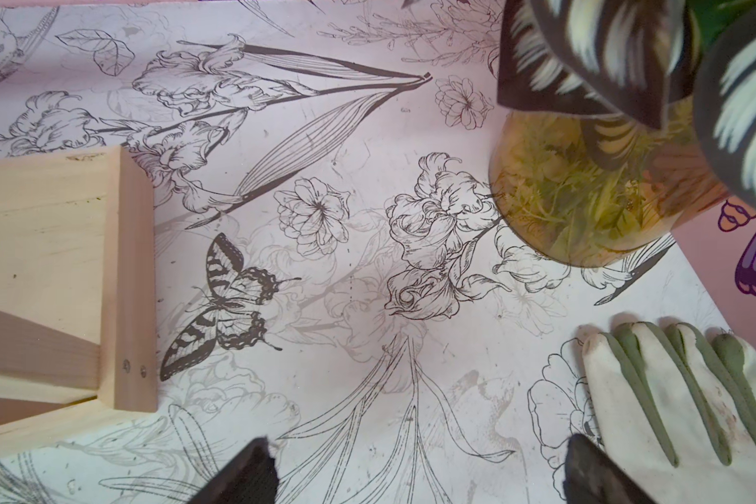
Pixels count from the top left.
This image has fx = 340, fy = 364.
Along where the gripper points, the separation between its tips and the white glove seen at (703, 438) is 9 cm.
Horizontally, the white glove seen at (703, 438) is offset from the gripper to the right.
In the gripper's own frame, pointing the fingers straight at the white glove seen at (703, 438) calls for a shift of 18 cm to the right and 10 cm down.
